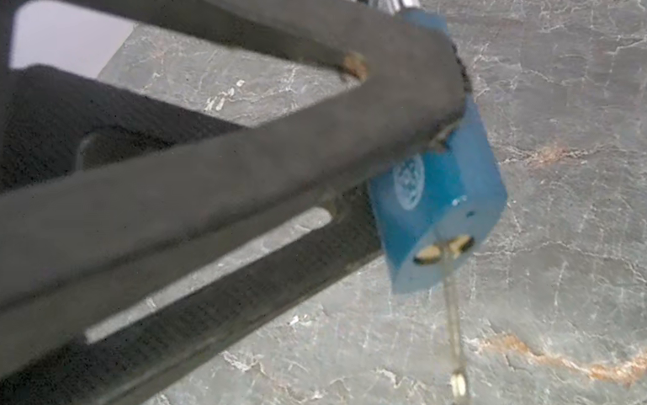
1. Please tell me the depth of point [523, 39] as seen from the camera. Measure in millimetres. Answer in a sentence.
The camera sees point [523, 39] at a depth of 340 millimetres.
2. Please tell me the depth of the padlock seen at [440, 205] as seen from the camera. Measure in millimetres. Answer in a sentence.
The camera sees the padlock seen at [440, 205] at a depth of 88 millimetres.
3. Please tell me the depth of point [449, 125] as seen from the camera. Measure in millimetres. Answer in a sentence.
The camera sees point [449, 125] at a depth of 83 millimetres.
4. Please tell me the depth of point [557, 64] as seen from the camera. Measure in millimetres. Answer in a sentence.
The camera sees point [557, 64] at a depth of 321 millimetres.
